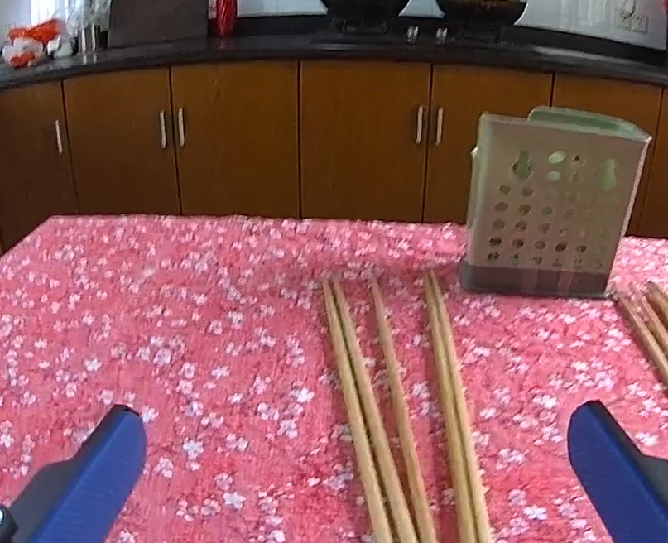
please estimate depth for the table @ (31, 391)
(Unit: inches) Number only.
10.9
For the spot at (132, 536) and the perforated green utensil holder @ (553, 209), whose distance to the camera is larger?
perforated green utensil holder @ (553, 209)
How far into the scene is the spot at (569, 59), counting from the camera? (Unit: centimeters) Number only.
140.4
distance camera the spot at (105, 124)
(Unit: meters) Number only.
1.396
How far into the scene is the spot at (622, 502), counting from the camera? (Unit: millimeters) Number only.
78
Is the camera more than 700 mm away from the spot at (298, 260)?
No
